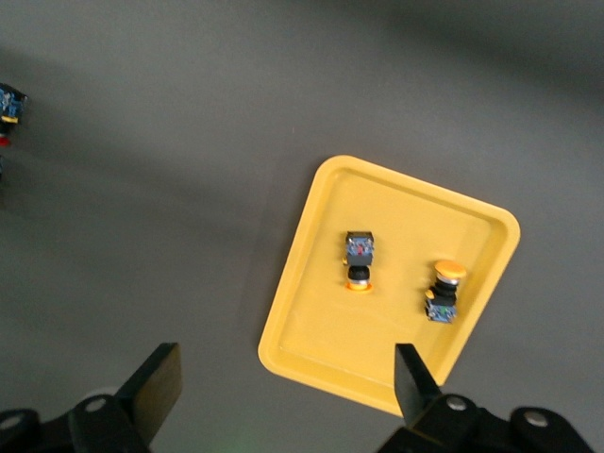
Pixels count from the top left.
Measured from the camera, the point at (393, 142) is 18.2 in away.
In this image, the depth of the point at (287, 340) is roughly 21.9 in.
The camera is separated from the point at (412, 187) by 17.8 in.
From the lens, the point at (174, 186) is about 20.1 in away.
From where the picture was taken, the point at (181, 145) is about 19.4 in away.
